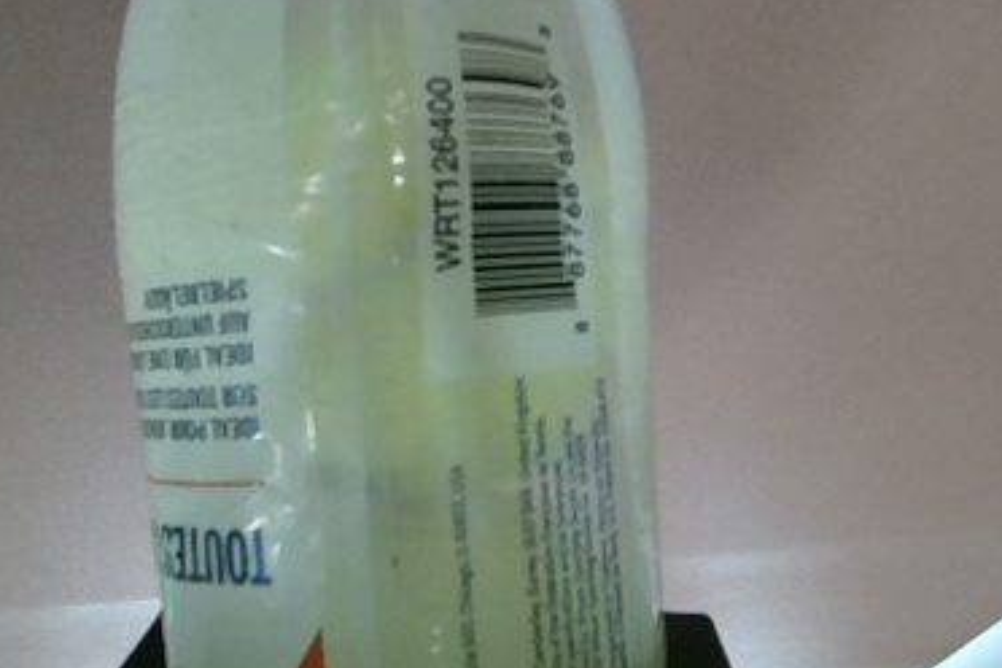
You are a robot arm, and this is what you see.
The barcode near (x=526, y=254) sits 122 millimeters from the camera.
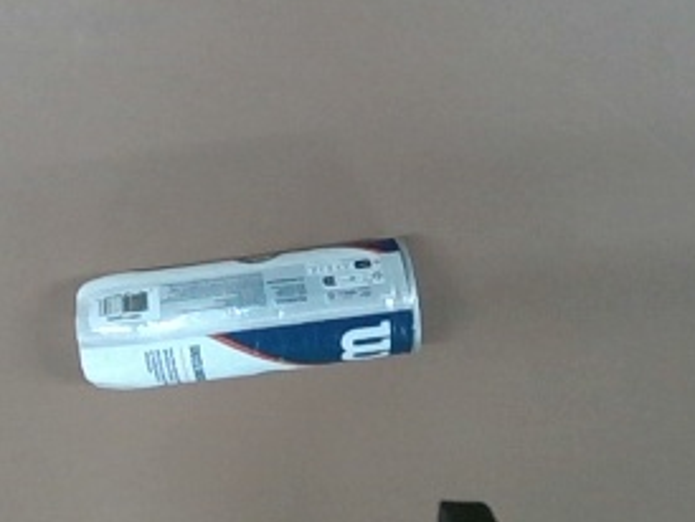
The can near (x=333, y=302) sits 592 millimeters from the camera.
